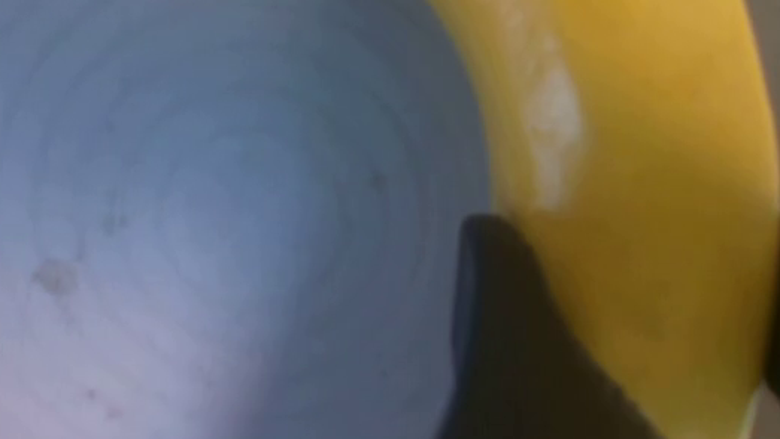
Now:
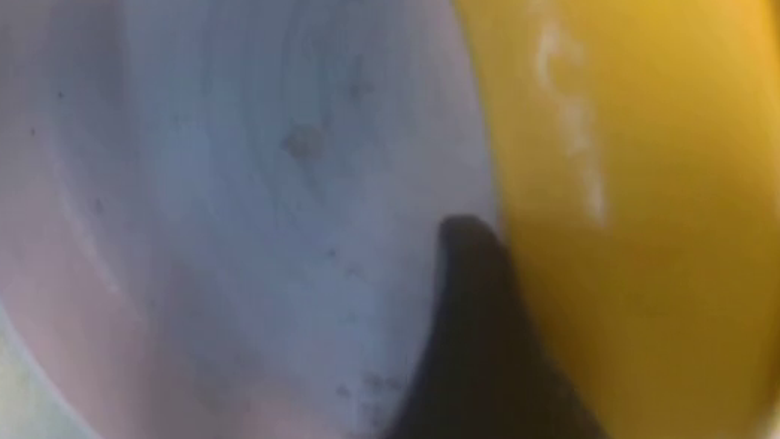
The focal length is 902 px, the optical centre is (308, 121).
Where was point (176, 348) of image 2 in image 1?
out of view
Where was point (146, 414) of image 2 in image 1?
out of view
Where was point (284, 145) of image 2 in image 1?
[31, 276]
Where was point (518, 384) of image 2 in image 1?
on the gripper
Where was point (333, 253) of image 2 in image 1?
[87, 392]
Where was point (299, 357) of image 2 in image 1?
out of view
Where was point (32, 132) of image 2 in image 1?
out of view
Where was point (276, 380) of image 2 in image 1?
out of view
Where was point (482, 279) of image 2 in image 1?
on the gripper
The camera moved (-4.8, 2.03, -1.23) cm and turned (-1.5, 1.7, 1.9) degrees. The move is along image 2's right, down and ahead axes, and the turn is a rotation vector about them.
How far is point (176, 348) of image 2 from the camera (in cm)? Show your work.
In image 1: out of view, so can't triangulate
Depth ≈ 17.8 cm
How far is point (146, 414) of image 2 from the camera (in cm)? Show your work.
In image 1: out of view, so can't triangulate
Depth ≈ 17.7 cm
